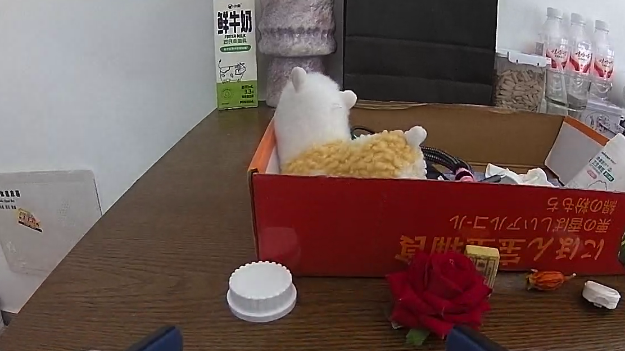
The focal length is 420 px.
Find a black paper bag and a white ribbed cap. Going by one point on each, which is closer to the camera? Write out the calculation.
Black paper bag: pixel (420, 17), depth ~ 61.1 cm
White ribbed cap: pixel (261, 291), depth ~ 23.3 cm
Compare the depths: 23.3 < 61.1
Answer: white ribbed cap
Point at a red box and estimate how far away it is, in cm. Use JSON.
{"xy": [430, 226], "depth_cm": 24.3}
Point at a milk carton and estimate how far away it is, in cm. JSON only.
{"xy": [235, 43], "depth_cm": 65.9}
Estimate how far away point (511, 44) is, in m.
0.710
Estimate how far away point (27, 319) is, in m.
0.223
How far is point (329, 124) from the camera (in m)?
0.282
